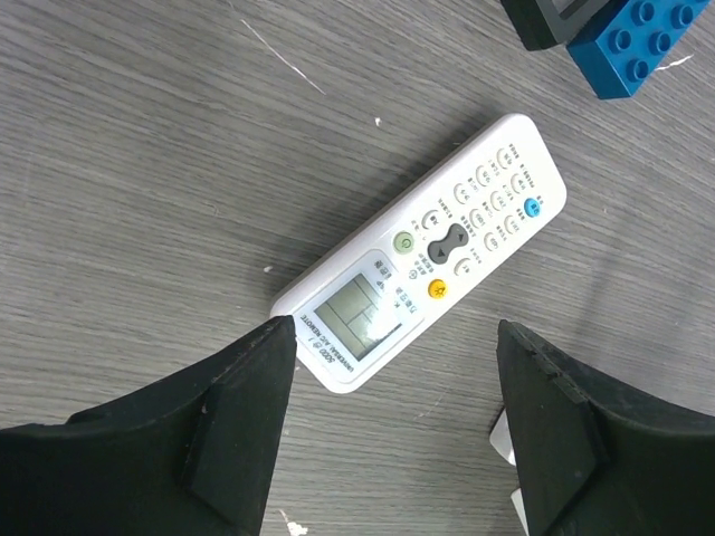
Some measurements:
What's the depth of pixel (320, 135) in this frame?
The depth is 18.8 cm.

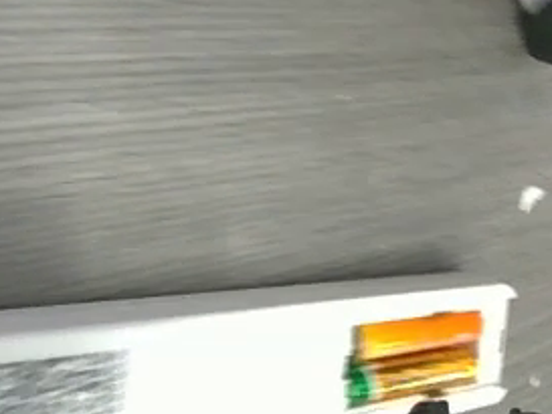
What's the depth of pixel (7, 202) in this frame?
The depth is 18.2 cm.

